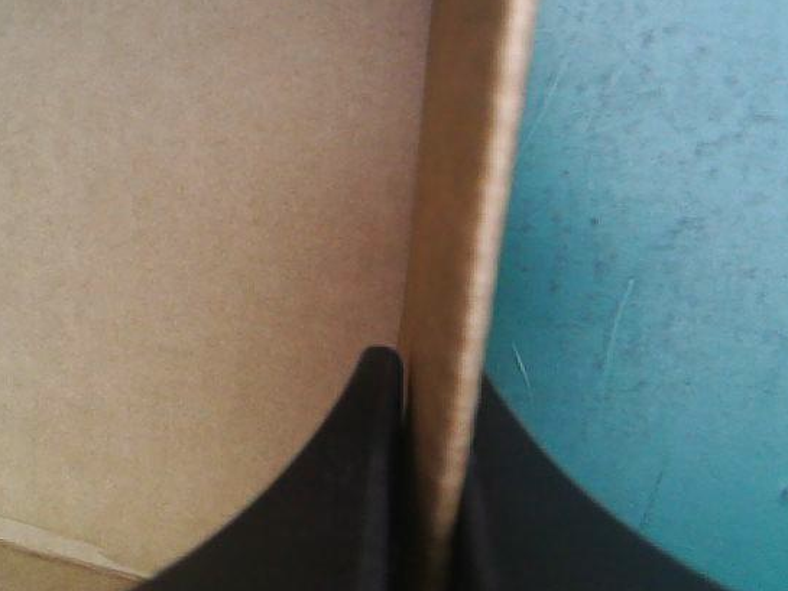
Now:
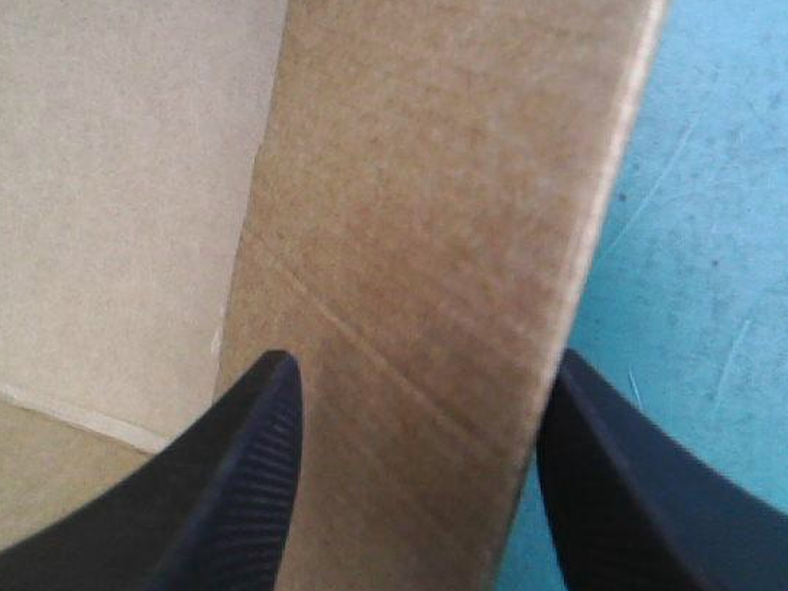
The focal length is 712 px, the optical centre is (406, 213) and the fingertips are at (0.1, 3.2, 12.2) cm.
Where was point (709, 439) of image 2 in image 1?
[600, 411]
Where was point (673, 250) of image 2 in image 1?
[548, 211]
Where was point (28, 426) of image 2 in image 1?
out of view
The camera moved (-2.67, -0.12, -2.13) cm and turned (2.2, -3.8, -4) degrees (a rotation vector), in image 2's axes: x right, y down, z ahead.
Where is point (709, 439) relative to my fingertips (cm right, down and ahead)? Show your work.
In image 1: (600, 411)
Lens distortion: small
Without the rotation = (600, 411) rotated by (-2.2, 3.8, 4) degrees = (639, 460)
Parallax in x = 639 − 709 = -70 px
Pixels from centre = 639 − 406 = 233 px
Depth = (focal length × move right − pixels from centre × move ahead) ÷ parallax = (712 × (-2.67) − 233 × (-2.13)) ÷ (-70) = (-1901.04 − (-496.29)) ÷ (-70) = -1404.75 ÷ (-70) = 20.1 cm
Right of the camera = (x − centre x) × depth ÷ focal length = (709 − 406) × 20.1 ÷ 712 = 8.6 cm
Down from the camera = (y − centre y) × depth ÷ focal length = (439 − 213) × 20.1 ÷ 712 = 6.4 cm
From the fingertips = (right, down, depth) − fingertips = (8.6, 6.4, 20.1) − (0.1, 3.2, 12.2) = (8.5, 3.2, 7.9) cm
If I closed now, would that point be between the fingertips? no
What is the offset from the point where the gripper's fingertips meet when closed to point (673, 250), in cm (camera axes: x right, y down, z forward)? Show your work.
In image 1: (548, 211)
Lens distortion: small
Without the rotation = (548, 211) rotated by (-2.2, 3.8, 4) degrees = (597, 250)
Parallax in x = 597 − 673 = -76 px
Pixels from centre = 597 − 406 = 191 px
Depth = (focal length × move right − pixels from centre × move ahead) ÷ parallax = (712 × (-2.67) − 191 × (-2.13)) ÷ (-76) = (-1901.04 − (-406.83)) ÷ (-76) = -1494.21 ÷ (-76) = 19.7 cm
Right of the camera = (x − centre x) × depth ÷ focal length = (673 − 406) × 19.7 ÷ 712 = 7.4 cm
Down from the camera = (y − centre y) × depth ÷ focal length = (250 − 213) × 19.7 ÷ 712 = 1.0 cm
From the fingertips = (right, down, depth) − fingertips = (7.4, 1.0, 19.7) − (0.1, 3.2, 12.2) = (7.3, -2.2, 7.5) cm
If I closed now, would that point be between the fingertips? no
